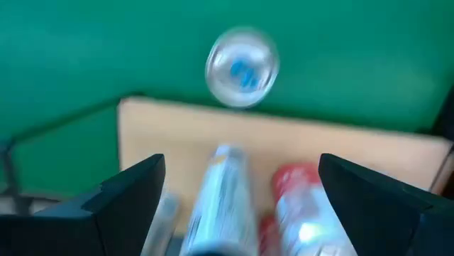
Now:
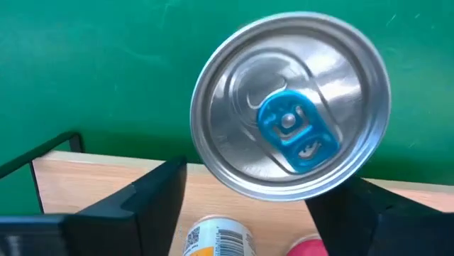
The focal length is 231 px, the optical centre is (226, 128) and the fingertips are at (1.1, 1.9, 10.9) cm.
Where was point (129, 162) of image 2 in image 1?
[178, 105]
